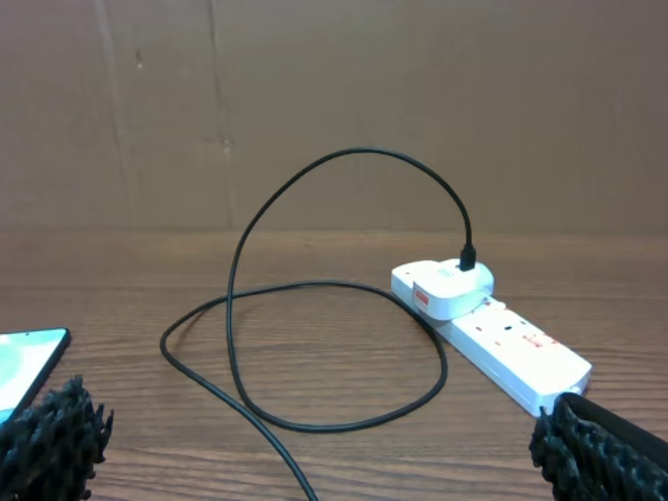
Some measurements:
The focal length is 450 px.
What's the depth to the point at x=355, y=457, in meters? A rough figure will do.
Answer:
0.30 m
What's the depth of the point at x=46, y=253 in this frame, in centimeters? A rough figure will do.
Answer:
59 cm
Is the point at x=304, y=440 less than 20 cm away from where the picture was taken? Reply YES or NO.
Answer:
NO
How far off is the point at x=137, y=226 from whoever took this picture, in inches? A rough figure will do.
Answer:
26 in
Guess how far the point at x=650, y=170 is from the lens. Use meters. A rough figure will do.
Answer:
0.58 m
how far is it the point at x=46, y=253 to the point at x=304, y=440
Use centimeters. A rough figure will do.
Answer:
47 cm
